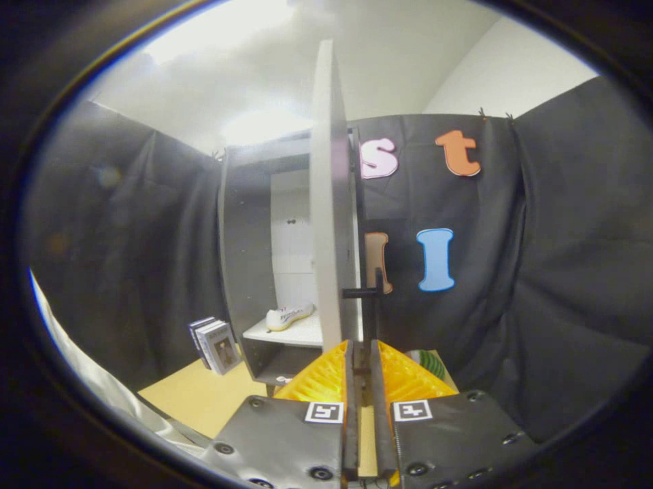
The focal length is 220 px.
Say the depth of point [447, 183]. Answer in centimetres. 83.3
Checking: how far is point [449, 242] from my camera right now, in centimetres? 84.2
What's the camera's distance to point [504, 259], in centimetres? 74.8
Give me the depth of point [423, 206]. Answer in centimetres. 88.2
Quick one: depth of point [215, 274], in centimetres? 117.1
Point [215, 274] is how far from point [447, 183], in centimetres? 130.9
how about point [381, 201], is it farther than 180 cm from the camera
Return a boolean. False
